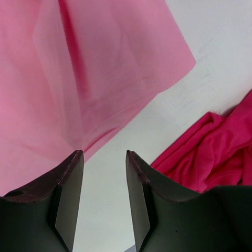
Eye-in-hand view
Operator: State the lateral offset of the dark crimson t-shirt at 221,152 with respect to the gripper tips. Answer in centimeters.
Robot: right 15.6 centimeters
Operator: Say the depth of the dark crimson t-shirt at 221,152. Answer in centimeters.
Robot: about 27.4 centimeters
